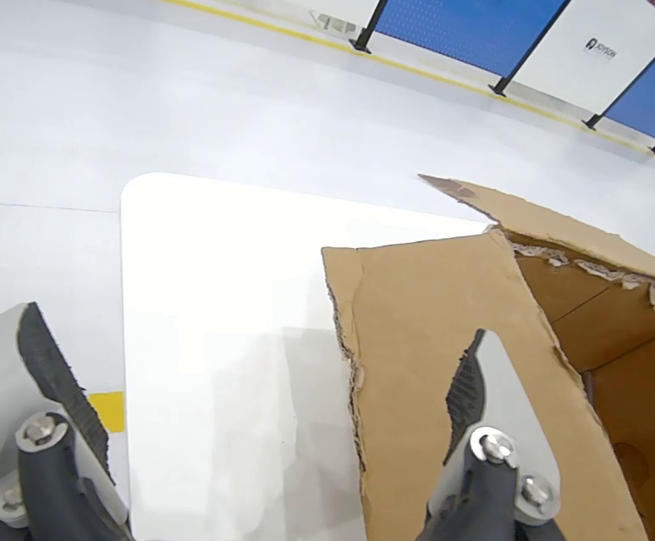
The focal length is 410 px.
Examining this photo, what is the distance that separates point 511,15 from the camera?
10.735 feet

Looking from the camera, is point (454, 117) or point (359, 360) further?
point (454, 117)

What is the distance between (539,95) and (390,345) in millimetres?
4732

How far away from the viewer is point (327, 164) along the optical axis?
6.138ft

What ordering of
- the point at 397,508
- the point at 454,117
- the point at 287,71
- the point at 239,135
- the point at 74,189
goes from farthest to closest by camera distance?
the point at 454,117 > the point at 287,71 > the point at 239,135 > the point at 74,189 > the point at 397,508

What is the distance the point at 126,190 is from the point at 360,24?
3.002m

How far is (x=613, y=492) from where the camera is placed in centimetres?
18.4

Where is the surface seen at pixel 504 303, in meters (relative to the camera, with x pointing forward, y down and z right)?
(0.235, 0.019, 0.097)

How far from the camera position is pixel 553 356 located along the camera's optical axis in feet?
0.713

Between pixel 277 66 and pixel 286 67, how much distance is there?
0.054m

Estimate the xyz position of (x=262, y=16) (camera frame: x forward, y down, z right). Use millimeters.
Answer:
(2661, -1606, -411)

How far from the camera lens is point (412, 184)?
2.100 meters

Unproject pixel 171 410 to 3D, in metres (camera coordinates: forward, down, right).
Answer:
(0.261, 0.096, -0.107)

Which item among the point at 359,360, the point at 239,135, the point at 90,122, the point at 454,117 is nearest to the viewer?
the point at 359,360

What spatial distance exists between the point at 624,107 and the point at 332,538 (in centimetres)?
559.4

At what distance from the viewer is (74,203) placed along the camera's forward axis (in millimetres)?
1128

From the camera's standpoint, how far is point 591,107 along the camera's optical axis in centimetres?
445.9

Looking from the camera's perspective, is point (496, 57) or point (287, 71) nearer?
point (287, 71)

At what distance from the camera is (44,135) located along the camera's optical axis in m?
1.242

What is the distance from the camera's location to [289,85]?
220.2 cm

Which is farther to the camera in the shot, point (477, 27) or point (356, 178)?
point (477, 27)

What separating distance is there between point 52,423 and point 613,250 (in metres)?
0.403

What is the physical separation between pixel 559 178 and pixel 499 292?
10.818ft
